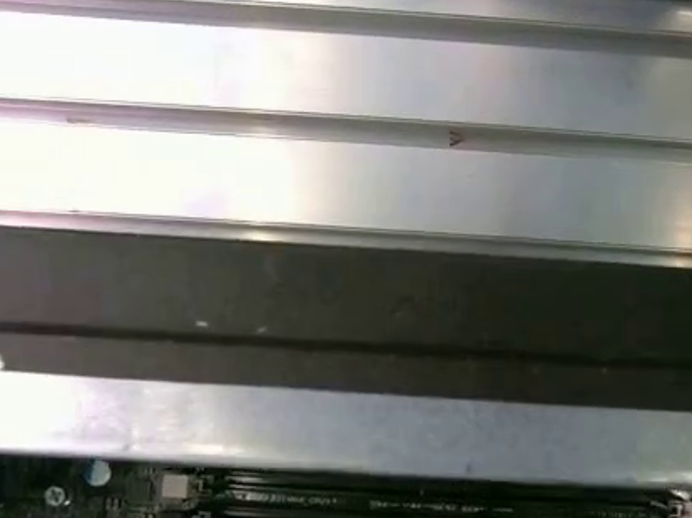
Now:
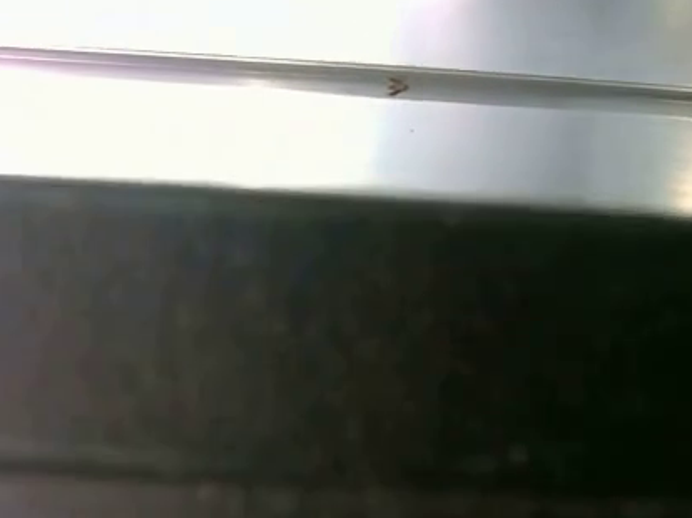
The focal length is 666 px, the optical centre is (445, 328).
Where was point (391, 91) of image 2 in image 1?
[451, 142]
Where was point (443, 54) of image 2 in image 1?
[491, 112]
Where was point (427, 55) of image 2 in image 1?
[477, 113]
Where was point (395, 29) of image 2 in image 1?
[451, 91]
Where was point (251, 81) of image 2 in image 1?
[330, 133]
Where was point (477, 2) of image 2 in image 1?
[519, 69]
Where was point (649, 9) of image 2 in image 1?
[663, 74]
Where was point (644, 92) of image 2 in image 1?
[659, 144]
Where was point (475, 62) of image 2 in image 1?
[518, 119]
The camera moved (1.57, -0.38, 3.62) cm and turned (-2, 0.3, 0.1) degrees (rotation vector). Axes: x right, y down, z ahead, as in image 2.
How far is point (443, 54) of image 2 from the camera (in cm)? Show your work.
In image 1: (491, 112)
Lens distortion: small
Without the rotation = (491, 112) rotated by (2, -0.3, -0.1) degrees = (488, 86)
Shift in x = 488 - 443 = 45 px
Pixels from centre = 488 - 445 = 43 px
Depth = (focal length * move right - pixels from centre * move ahead) / shift = (666 * 1.57 - 43 * 3.62) / 45 = (1045.62 - 155.66) / 45 = 889.96 / 45 = 19.8 cm
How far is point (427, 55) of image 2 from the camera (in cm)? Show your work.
In image 1: (477, 113)
Lens distortion: small
Without the rotation = (477, 113) rotated by (2, -0.3, -0.1) degrees = (473, 87)
Shift in x = 473 - 427 = 46 px
Pixels from centre = 473 - 445 = 28 px
Depth = (focal length * move right - pixels from centre * move ahead) / shift = (666 * 1.57 - 28 * 3.62) / 46 = (1045.62 - 101.36) / 46 = 944.26 / 46 = 20.5 cm
